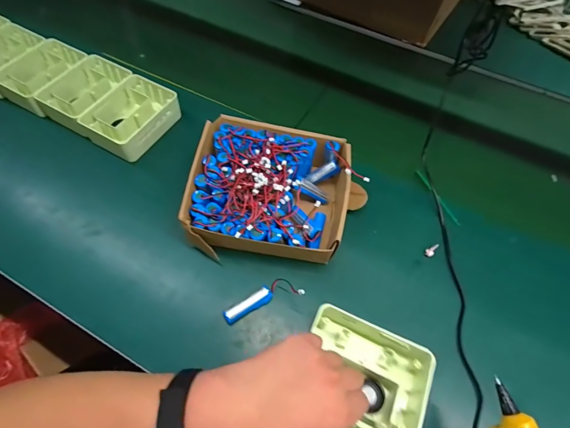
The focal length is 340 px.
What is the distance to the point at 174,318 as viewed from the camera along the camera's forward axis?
1.478ft

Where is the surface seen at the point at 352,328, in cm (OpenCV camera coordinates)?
(8.4, 14.2, 42.1)

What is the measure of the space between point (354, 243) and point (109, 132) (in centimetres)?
45.2

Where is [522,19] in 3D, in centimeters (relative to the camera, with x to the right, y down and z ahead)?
(61.6, -50.5, 89.1)

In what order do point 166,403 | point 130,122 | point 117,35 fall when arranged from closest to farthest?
point 166,403 → point 130,122 → point 117,35

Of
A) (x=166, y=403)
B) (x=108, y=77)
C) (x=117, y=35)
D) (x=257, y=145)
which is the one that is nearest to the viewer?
(x=166, y=403)

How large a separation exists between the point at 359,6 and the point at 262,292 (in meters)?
0.751

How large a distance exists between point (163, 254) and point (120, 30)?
3.214ft

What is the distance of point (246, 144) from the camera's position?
498mm

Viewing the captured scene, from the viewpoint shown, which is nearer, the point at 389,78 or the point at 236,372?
the point at 236,372

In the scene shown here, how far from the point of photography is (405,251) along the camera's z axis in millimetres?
508

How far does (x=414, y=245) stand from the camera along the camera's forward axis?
510 mm

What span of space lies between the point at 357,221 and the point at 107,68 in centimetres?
55.3

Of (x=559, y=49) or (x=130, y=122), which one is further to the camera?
(x=559, y=49)

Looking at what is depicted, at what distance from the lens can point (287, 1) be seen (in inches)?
34.76

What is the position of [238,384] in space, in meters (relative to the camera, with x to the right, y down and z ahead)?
(-0.041, 0.148, 0.291)

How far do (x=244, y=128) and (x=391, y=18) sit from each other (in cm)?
53.4

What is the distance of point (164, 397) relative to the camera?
27.5cm

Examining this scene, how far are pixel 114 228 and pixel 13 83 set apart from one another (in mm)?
356

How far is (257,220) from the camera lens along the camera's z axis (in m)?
0.434

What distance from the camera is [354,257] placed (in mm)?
510

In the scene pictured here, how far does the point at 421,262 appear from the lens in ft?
1.641

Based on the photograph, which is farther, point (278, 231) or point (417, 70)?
point (417, 70)
